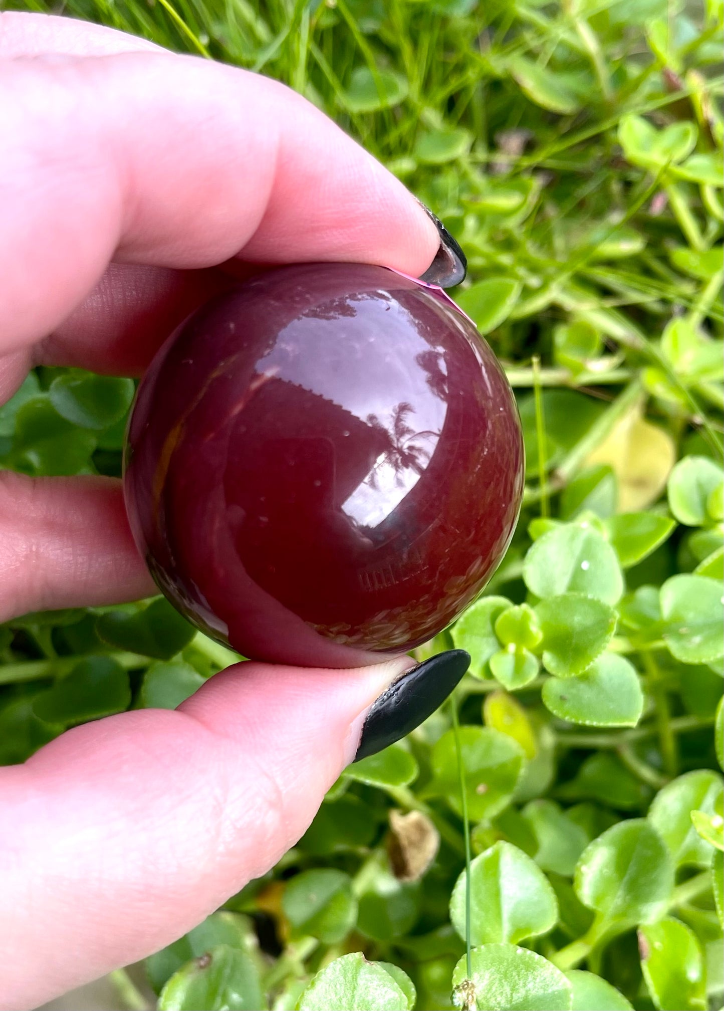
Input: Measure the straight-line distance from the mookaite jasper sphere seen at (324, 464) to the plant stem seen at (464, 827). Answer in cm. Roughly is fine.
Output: approximately 7 centimetres
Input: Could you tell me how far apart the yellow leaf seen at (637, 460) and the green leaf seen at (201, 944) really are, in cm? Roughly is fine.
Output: approximately 12 centimetres
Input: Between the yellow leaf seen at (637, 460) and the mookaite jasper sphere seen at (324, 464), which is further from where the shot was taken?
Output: the yellow leaf
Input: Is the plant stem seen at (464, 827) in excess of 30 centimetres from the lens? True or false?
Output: false
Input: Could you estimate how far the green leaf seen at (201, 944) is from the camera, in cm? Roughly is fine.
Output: approximately 20 centimetres
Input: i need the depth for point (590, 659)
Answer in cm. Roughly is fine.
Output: approximately 19 centimetres
